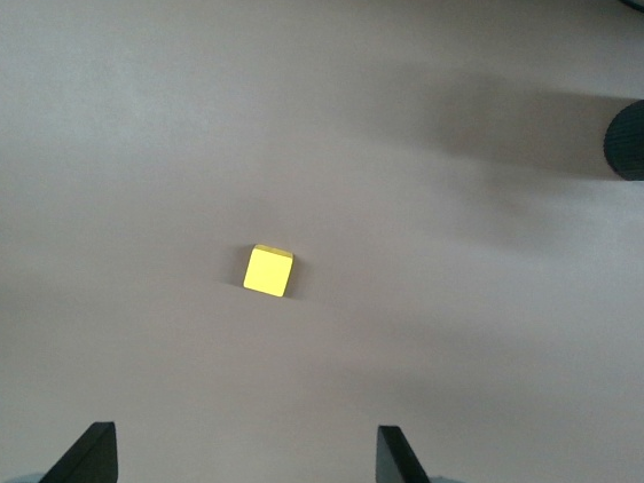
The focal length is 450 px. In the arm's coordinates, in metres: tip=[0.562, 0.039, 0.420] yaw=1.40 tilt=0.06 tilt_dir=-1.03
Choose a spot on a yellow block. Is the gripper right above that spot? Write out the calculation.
Yellow block: at (268, 270)
Where the gripper would land: (282, 276)
Gap right in the picture ≈ -0.016 m
Gap up in the picture ≈ 0.007 m
Picture right, in the arm's axes = (cos(yaw), sin(yaw)) = (cos(1.40), sin(1.40)) = (0.170, 0.985)
Picture up, in the arm's axes = (-sin(yaw), cos(yaw)) = (-0.985, 0.170)
Move = gap right × picture right + gap up × picture up = -0.016 × (0.170, 0.985) + 0.007 × (-0.985, 0.170) = (-0.010, -0.015) m
Goal = tip + move = (0.562, 0.039) + (-0.010, -0.015) = (0.552, 0.024) m
Length of the move = √((-0.010)² + (-0.015)²) = 0.018 m
Lined up (within 0.02 m)? 0.018 < 0.02, so yes
